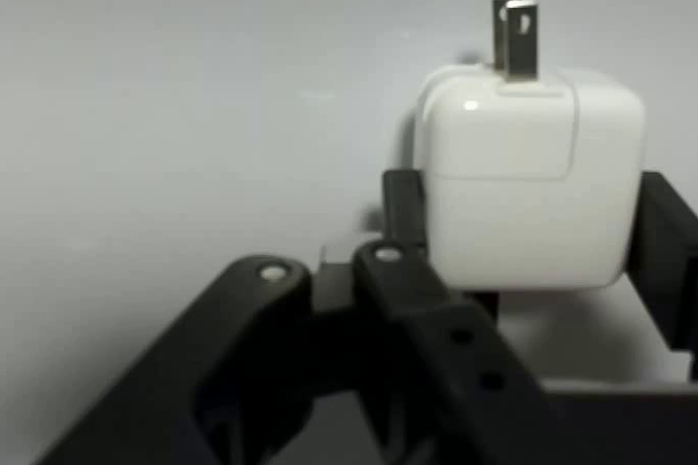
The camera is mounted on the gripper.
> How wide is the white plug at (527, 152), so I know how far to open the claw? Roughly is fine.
Just about 47 mm.
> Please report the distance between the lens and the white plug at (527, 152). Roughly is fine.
It's 153 mm away.
